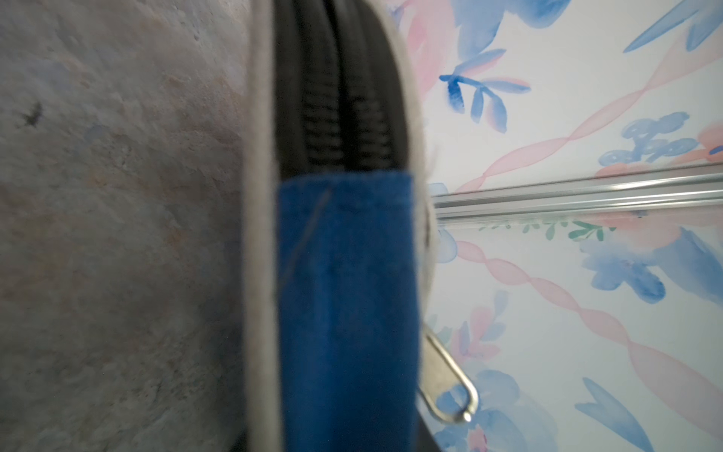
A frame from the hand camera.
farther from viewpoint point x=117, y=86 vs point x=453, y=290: point x=453, y=290
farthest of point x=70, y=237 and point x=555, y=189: point x=555, y=189
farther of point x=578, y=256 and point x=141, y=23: point x=578, y=256
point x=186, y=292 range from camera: 11.0cm
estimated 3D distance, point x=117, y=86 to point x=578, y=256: 44.4cm
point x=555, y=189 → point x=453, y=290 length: 17.5cm
